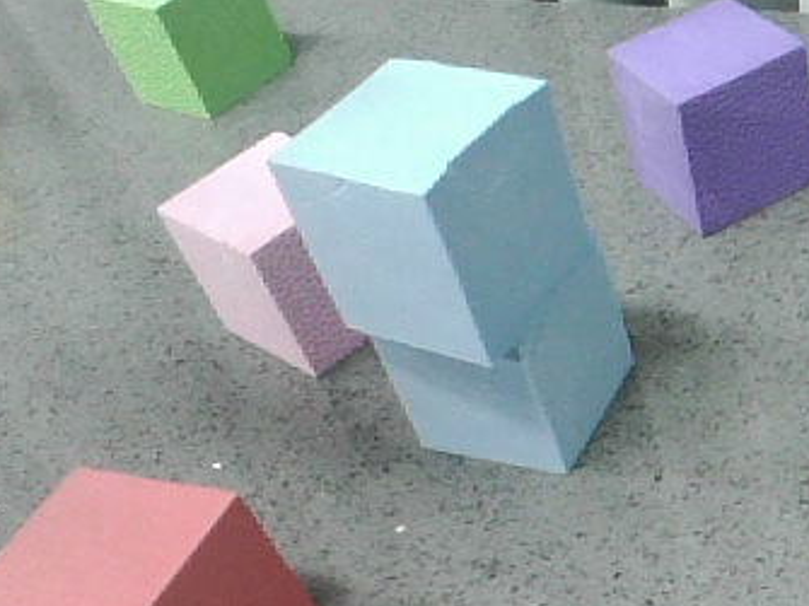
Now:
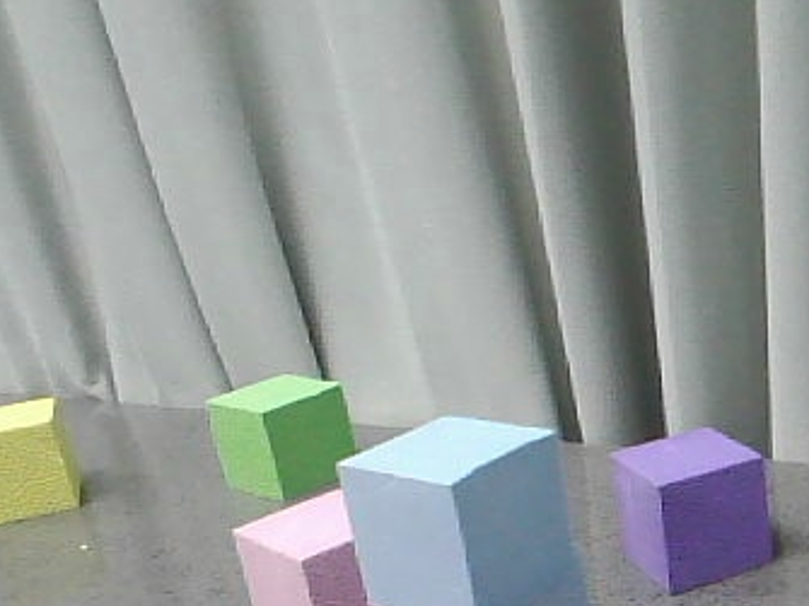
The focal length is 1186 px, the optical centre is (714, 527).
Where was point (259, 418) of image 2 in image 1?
[154, 17]
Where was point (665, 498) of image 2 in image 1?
[686, 119]
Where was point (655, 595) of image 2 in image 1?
[684, 238]
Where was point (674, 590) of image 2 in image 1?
[706, 230]
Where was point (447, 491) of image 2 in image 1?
[420, 201]
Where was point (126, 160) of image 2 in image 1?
out of view
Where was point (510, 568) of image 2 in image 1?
[515, 278]
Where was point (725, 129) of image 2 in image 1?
out of view
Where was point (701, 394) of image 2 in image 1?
out of view
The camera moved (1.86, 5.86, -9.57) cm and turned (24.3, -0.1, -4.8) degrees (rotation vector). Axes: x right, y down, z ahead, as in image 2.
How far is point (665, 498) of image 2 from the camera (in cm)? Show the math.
Match in image 1: (686, 119)
Lens distortion: small
With the camera's turn undone = (686, 119) rotated by (-24.3, 0.1, 4.8) degrees = (701, 636)
Disparity in y = 636 − 498 = 138 px
Pixels from centre = 636 − 527 = 109 px
Depth = (focal length × move down − pixels from centre × move ahead) ÷ disparity = (1186 × 5.86 − 109 × (-9.57)) ÷ 138 = (6949.96 − (-1043.13)) ÷ 138 = 7993.09 ÷ 138 = 57.9 cm
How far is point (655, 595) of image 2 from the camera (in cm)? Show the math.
Match in image 1: (684, 238)
Lens distortion: small
With the camera's turn undone = (684, 238) rotated by (-24.3, 0.1, 4.8) degrees = (689, 747)
Disparity in y = 747 − 595 = 152 px
Pixels from centre = 747 − 527 = 220 px
Depth = (focal length × move down − pixels from centre × move ahead) ÷ disparity = (1186 × 5.86 − 220 × (-9.57)) ÷ 152 = (6949.96 − (-2105.4)) ÷ 152 = 9055.36 ÷ 152 = 59.6 cm
